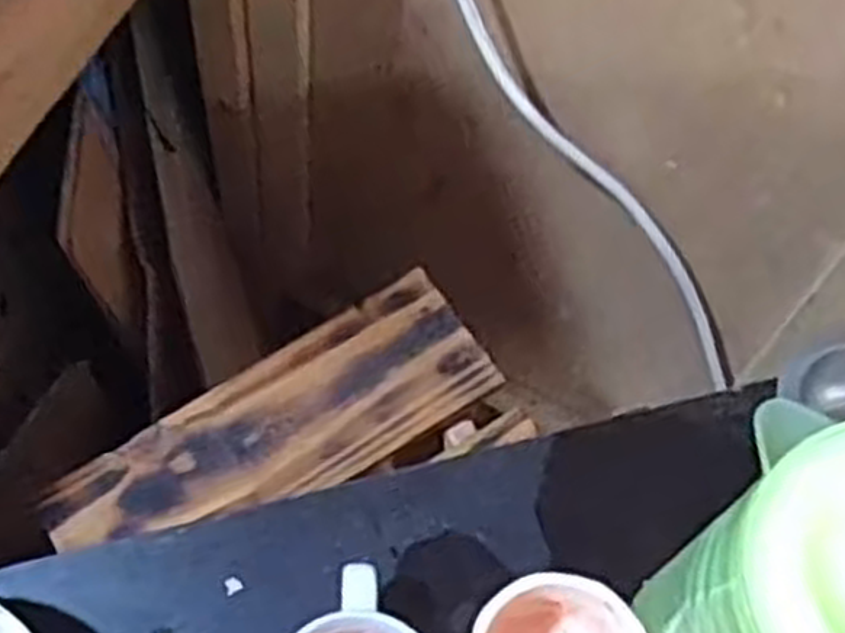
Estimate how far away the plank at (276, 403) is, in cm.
70.6
